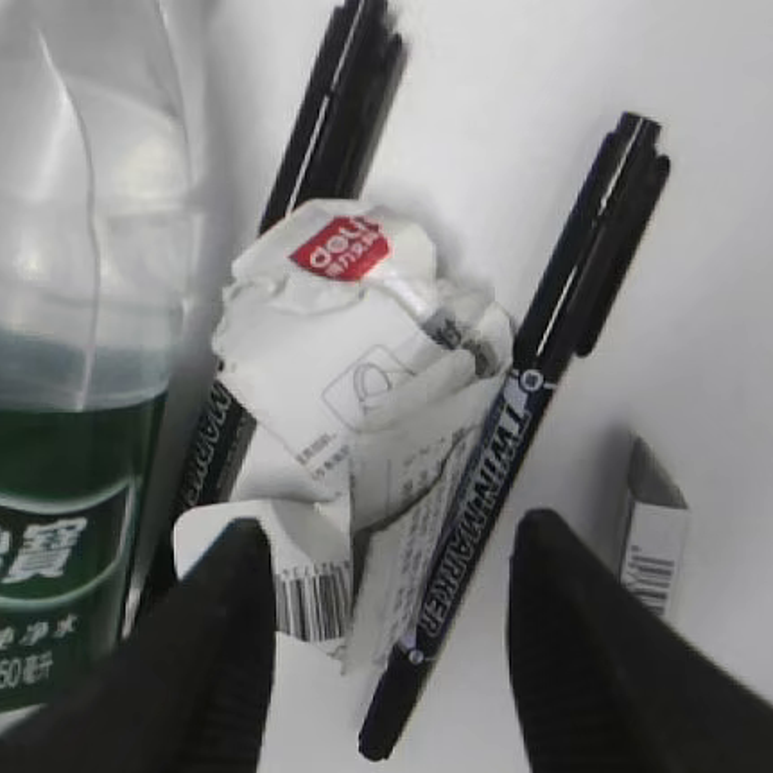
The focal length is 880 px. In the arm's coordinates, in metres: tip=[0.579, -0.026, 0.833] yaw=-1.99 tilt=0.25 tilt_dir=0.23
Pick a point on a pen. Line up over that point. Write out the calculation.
Pen: pixel (535, 393)
Going straight down, the gripper lands at: (411, 518)
Gap right in the image ≈ 0.020 m
Gap up in the image ≈ 0.017 m
Image right, in the arm's axes = (cos(yaw), sin(yaw)) = (cos(-1.99), sin(-1.99)) = (-0.407, -0.913)
Image up, in the arm's axes = (-sin(yaw), cos(yaw)) = (0.913, -0.407)
Move = gap right × image right + gap up × image up = 0.020 × (-0.407, -0.913) + 0.017 × (0.913, -0.407) = (0.007, -0.025) m
New position = tip + move = (0.579, -0.026) + (0.007, -0.025) = (0.586, -0.051) m
Distance to move = √(0.007² + (-0.025)²) = 0.026 m
Lined up to begin with (within 0.02 m)? 0.026 ≥ 0.02, so no
